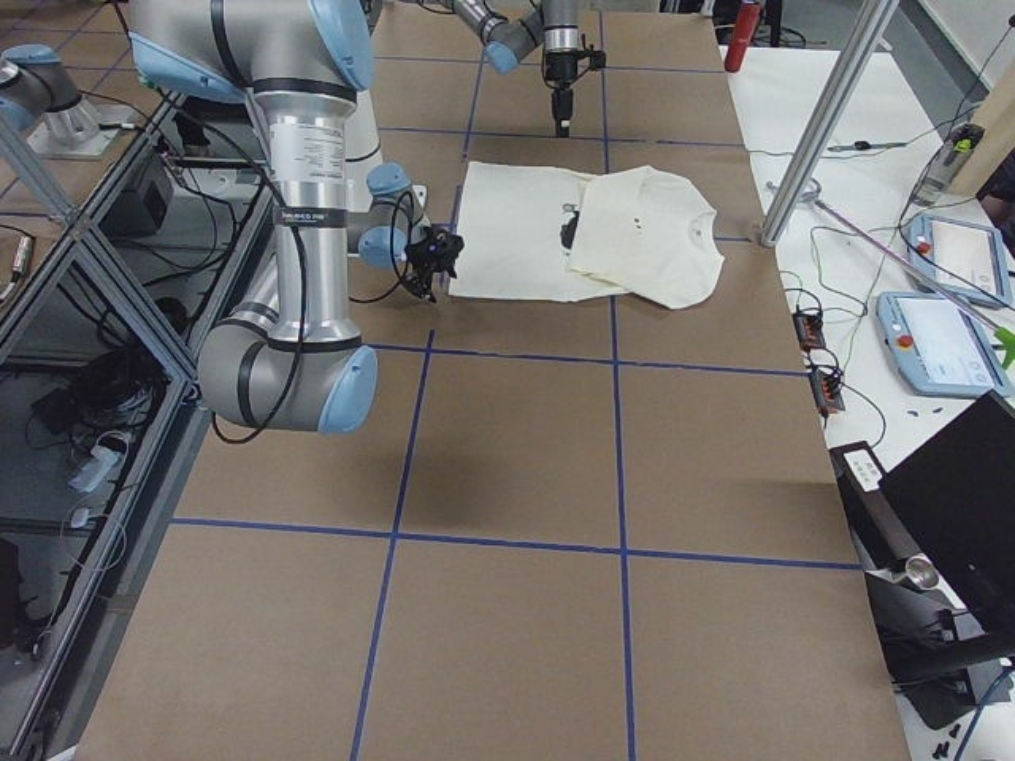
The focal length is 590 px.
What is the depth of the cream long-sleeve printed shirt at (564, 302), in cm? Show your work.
Edge pixels: (452, 295), (677, 309)
Physical span ≈ 51.1 cm
Span in the image = √((677 - 452)² + (309 - 295)²) = 225 px
Depth = focal length × physical span / span in the image = 590 × 51.1 / 225 = 134.0 cm
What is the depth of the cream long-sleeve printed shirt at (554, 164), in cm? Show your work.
Edge pixels: (459, 162), (649, 165)
Physical span ≈ 52.0 cm
Span in the image = √((649 - 459)² + (165 - 162)²) = 190 px
Depth = focal length × physical span / span in the image = 590 × 52.0 / 190 = 161.5 cm
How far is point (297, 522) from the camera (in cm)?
103.6
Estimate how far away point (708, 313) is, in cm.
132.0
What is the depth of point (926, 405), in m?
1.304
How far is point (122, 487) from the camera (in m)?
1.845
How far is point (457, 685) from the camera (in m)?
0.890
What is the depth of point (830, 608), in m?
0.954
